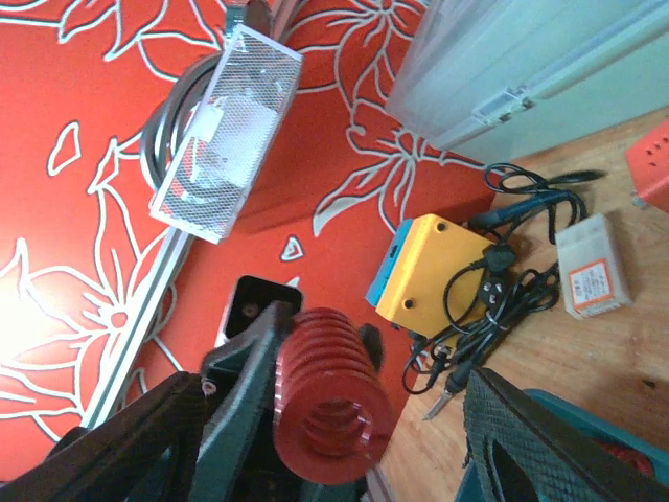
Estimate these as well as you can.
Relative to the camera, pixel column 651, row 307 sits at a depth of 12.4 inches.
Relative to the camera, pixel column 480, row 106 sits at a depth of 19.3 inches.
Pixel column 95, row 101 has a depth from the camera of 23.6 inches.
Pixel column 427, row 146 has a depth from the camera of 26.8 inches.
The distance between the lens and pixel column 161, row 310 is 24.9 inches.
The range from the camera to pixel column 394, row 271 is 22.4 inches.
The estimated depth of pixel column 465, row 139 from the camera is 23.2 inches.
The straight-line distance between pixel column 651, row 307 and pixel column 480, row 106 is 11.4 inches.
